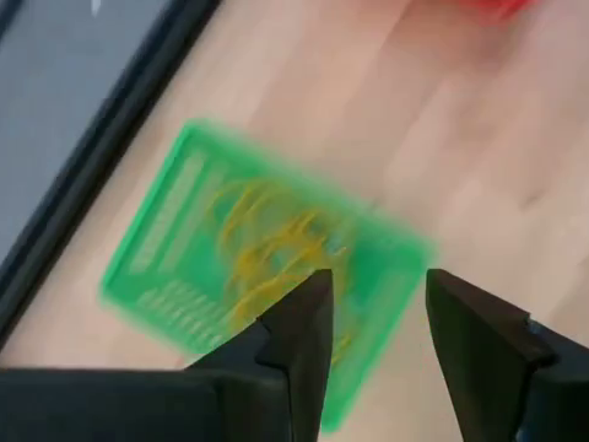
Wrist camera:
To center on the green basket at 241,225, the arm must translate left.
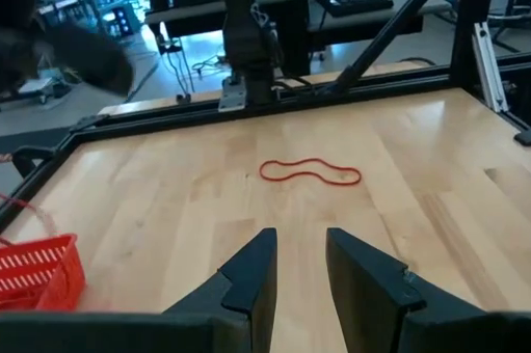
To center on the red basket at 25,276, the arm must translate left.
